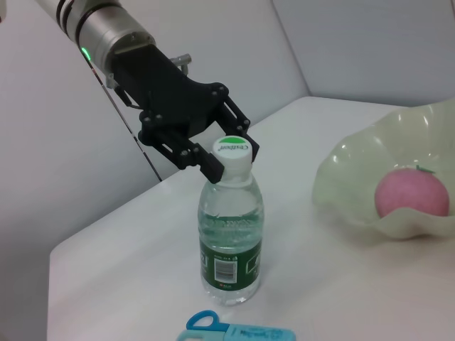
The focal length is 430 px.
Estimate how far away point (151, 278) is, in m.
0.55
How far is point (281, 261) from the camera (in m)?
0.47
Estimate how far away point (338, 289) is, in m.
0.39
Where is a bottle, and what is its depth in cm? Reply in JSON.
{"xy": [231, 207], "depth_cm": 37.5}
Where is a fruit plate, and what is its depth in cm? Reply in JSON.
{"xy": [413, 136], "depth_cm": 50.2}
